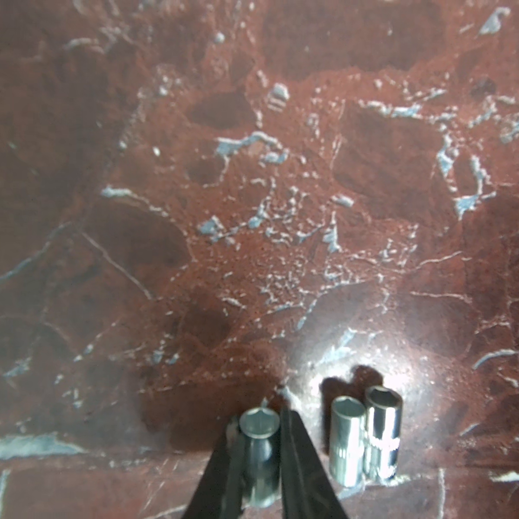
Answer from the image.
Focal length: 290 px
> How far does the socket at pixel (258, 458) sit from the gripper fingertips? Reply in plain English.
Measured at the fingertips, my distance to the socket at pixel (258, 458) is 10 millimeters.
